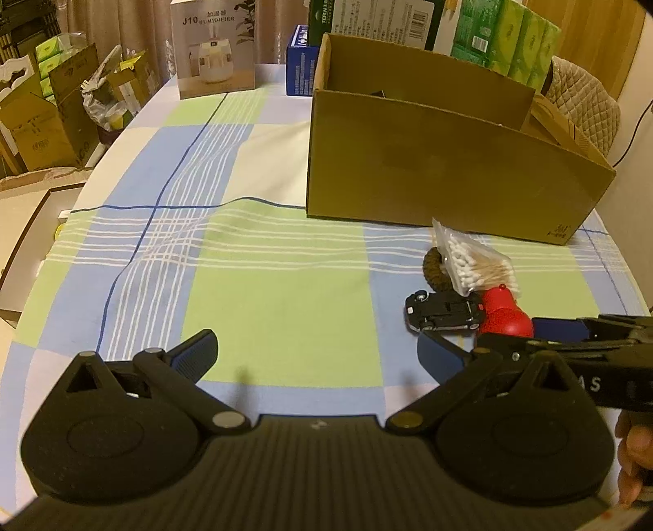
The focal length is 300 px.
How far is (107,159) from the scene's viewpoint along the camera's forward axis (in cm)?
32.9

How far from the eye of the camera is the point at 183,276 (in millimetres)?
237

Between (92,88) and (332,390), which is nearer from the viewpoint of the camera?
(332,390)

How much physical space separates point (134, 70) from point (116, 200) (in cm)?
77.4

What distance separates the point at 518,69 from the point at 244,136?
0.533m

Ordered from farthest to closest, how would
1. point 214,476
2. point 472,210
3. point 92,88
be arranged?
1. point 92,88
2. point 472,210
3. point 214,476

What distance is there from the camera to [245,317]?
222 millimetres

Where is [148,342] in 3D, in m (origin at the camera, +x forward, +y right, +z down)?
(0.199, -0.129, 0.063)

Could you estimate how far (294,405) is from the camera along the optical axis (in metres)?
0.185

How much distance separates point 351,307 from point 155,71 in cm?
113.9

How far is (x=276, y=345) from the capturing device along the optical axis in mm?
211

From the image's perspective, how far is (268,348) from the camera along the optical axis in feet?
0.685

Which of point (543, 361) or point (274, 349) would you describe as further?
point (274, 349)

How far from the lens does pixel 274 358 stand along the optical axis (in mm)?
204

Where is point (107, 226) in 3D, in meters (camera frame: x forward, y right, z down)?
(0.263, -0.222, -0.035)

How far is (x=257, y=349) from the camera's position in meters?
0.208

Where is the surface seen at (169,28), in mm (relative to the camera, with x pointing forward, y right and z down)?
(1014, -718, -1110)

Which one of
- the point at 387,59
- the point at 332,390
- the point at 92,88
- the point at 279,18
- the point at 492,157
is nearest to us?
the point at 332,390

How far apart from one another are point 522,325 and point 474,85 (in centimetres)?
34.7

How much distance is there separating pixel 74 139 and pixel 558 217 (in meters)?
1.261

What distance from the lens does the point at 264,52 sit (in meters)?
1.208

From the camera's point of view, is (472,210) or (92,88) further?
(92,88)

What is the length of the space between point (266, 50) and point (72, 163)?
1007 mm
